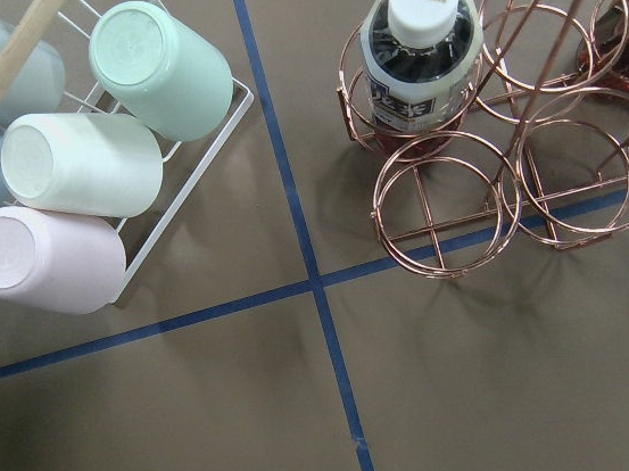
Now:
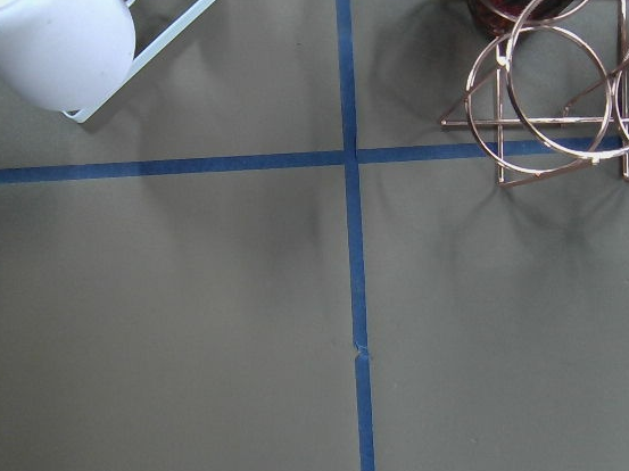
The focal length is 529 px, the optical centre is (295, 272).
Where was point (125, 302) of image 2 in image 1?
[167, 433]
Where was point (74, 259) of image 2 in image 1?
[125, 407]
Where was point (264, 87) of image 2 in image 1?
[238, 244]
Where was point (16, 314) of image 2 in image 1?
[91, 457]
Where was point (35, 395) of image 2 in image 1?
out of view
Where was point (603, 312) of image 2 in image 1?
[570, 369]
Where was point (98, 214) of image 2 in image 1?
[136, 368]
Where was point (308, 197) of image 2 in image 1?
[289, 322]
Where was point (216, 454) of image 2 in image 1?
out of view
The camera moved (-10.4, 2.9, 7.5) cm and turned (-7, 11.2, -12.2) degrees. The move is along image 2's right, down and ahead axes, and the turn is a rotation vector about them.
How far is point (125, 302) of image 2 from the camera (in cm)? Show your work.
Same point in image 1: (167, 433)
Lens distortion: small
With the camera's turn undone = (167, 433) rotated by (7, -11.2, 12.2) degrees = (30, 331)
Shift in x = 30 - 125 = -95 px
Pixels from centre = 30 - 295 = -265 px
Depth = (focal length * move right - pixels from centre * move ahead) / shift = (529 * (-10.4) - (-265) * 7.5) / (-95) = (-5501.6 - (-1987.5)) / (-95) = -3514.1 / (-95) = 37.0 cm
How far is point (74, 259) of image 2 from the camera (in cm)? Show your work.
Same point in image 1: (125, 407)
Lens distortion: small
With the camera's turn undone = (125, 407) rotated by (7, -11.2, 12.2) degrees = (-13, 297)
Shift in x = -13 - 74 = -87 px
Pixels from centre = -13 - 295 = -308 px
Depth = (focal length * move right - pixels from centre * move ahead) / shift = (529 * (-10.4) - (-308) * 7.5) / (-87) = (-5501.6 - (-2310)) / (-87) = -3191.6 / (-87) = 36.7 cm
